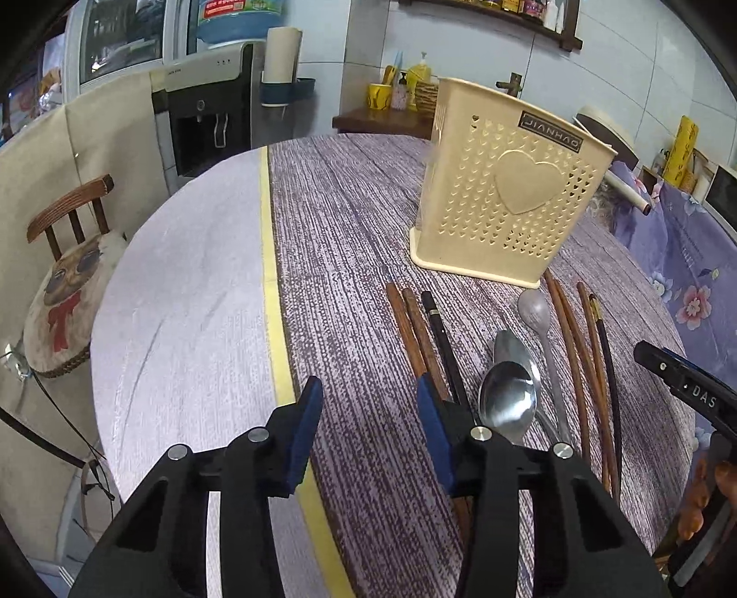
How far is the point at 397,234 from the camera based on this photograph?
0.263 m

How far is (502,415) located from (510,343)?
51 millimetres

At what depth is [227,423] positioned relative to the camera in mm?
130

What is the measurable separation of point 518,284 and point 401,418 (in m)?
0.170

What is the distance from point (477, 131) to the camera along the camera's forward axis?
14.3cm

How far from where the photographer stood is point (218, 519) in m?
0.094

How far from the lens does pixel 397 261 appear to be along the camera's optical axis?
0.236m

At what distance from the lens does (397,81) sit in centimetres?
83.2

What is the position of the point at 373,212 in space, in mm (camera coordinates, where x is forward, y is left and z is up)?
(286, -4, 101)

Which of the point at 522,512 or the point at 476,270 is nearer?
the point at 522,512

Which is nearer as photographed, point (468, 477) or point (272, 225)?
point (468, 477)

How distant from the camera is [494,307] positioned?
213mm

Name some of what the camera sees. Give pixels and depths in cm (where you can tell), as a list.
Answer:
- wooden chair (68, 256)
- translucent plastic spoon (537, 318): 19.8 cm
- cream perforated utensil holder (503, 193): 17.3 cm
- black chopstick (441, 340): 18.0 cm

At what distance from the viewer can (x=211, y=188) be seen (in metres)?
0.298

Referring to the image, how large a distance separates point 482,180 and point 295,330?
162 millimetres

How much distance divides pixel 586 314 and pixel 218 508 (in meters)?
0.331

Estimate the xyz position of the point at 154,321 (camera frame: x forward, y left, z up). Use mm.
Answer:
(163, 158, -9)

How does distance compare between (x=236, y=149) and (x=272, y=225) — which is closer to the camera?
(x=272, y=225)
